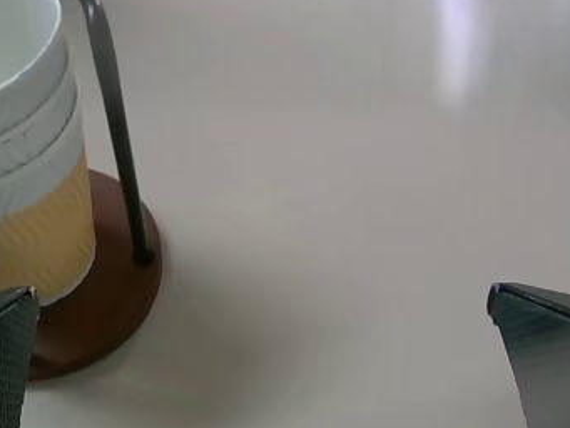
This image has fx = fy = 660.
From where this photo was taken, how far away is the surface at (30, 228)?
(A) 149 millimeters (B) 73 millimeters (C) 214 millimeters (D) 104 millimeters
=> C
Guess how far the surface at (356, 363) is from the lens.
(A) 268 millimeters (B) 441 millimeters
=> A
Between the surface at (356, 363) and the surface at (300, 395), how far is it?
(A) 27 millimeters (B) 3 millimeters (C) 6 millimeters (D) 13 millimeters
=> A
